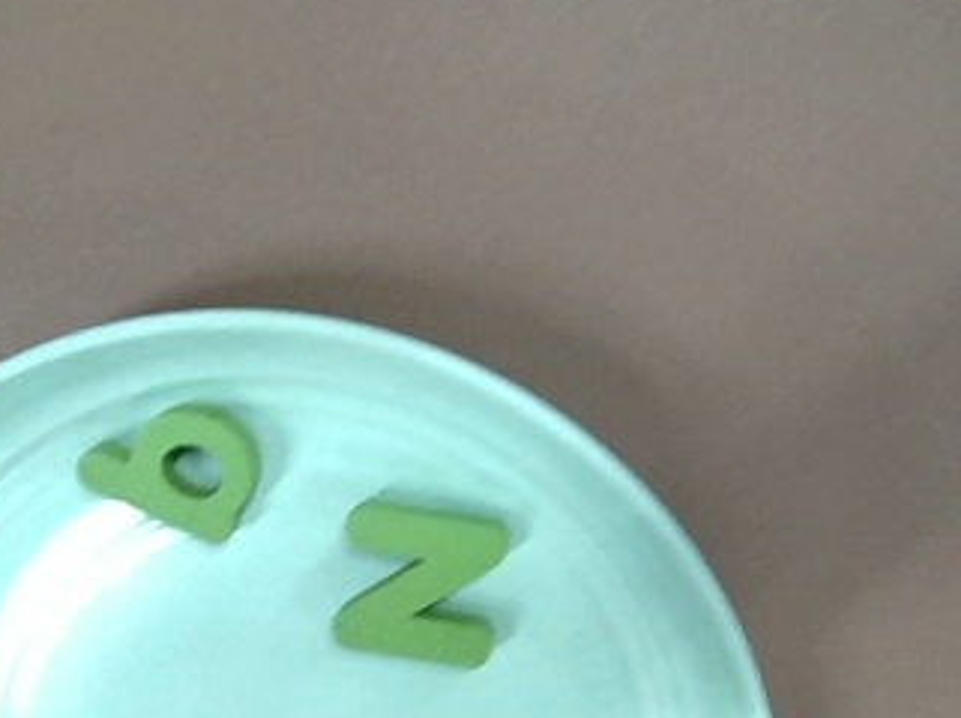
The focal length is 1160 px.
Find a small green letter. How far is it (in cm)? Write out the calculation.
Position in the image: (190, 435)
Edge pixels: (150, 513), (200, 404)
Size in pixels = sqrt((200 - 150)^2 + (513 - 404)^2) = 120 px
True size: about 2.4 cm
Depth = focal length * true size / size in pixels = 1160 * 2.4 / 120 = 23.2 cm
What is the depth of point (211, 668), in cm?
24.3
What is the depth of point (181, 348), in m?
0.211
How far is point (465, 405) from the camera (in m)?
0.214
